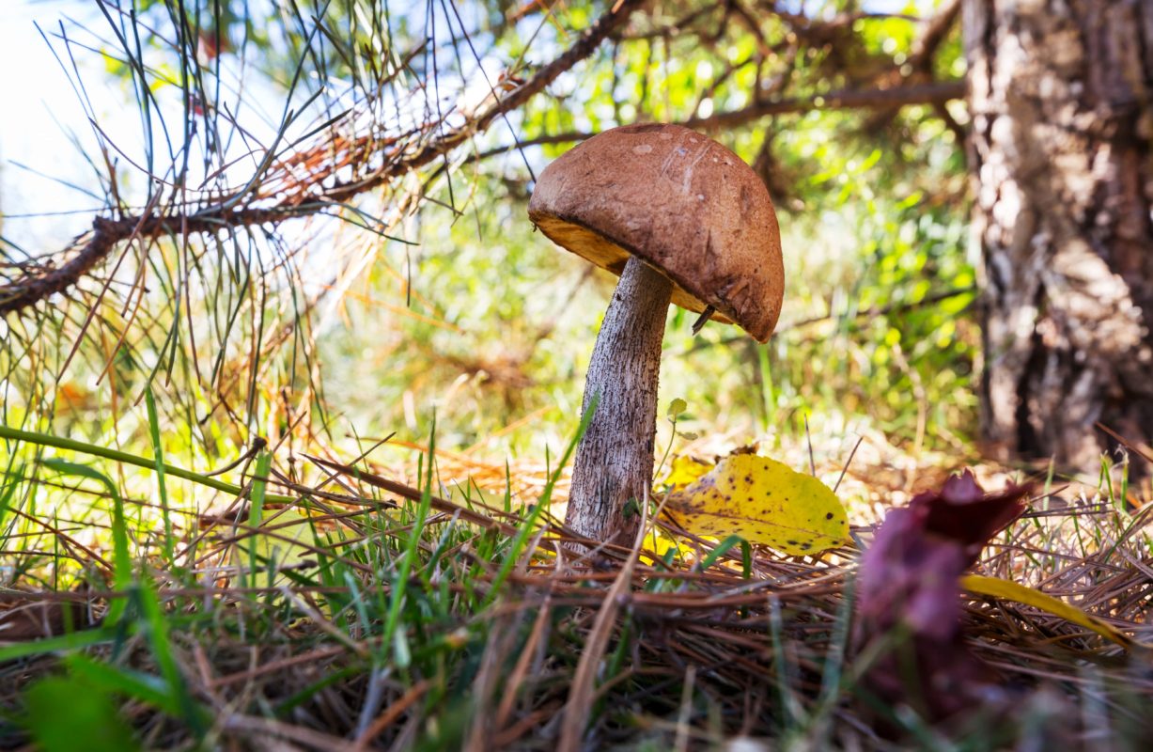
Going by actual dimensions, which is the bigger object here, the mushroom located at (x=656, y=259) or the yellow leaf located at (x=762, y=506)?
the mushroom
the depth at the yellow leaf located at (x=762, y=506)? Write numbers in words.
eleven inches
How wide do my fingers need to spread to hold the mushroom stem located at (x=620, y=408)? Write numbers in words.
one inch
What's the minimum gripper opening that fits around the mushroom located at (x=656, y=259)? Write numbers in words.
three inches
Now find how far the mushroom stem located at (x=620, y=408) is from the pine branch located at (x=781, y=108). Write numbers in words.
fifteen inches
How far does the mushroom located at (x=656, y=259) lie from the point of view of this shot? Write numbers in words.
ten inches
